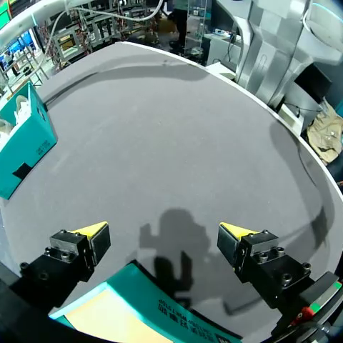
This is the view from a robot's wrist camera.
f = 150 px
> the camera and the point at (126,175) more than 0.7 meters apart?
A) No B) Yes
A
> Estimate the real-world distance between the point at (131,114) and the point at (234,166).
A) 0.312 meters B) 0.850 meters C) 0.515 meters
A
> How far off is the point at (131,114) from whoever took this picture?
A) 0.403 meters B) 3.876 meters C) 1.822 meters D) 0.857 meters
A
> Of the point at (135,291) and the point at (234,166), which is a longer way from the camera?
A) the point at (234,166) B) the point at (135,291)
A
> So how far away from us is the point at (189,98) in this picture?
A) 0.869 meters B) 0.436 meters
B
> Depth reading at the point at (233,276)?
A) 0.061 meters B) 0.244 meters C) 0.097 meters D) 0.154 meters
B
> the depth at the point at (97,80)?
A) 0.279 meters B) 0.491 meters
B
